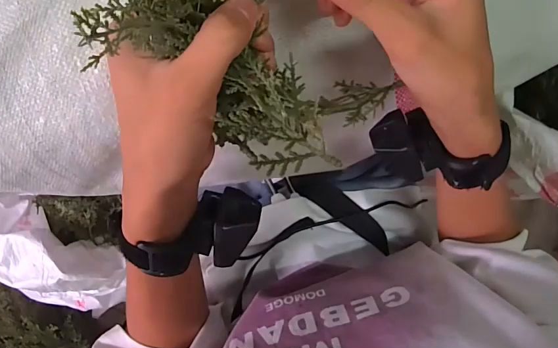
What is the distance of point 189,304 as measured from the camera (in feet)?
1.071

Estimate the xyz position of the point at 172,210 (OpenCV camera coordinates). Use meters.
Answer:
(-0.064, 0.023, 0.240)

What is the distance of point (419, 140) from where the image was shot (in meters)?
0.266

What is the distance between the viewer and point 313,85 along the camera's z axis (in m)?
0.273

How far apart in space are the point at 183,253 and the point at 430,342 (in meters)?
0.178

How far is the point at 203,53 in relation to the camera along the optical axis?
6.52 inches

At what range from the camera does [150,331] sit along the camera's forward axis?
1.034 ft

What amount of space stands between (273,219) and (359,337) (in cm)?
15.3

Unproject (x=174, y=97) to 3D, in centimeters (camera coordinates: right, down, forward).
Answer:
(-4.8, -3.4, 17.7)

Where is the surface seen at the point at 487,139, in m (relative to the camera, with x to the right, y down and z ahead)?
(0.125, -0.016, 0.218)

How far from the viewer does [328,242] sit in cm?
40.4

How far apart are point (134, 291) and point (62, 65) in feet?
0.588

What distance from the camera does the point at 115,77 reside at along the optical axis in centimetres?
19.3

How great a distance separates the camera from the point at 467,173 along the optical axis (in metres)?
0.248

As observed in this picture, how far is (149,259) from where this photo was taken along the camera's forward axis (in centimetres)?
25.2
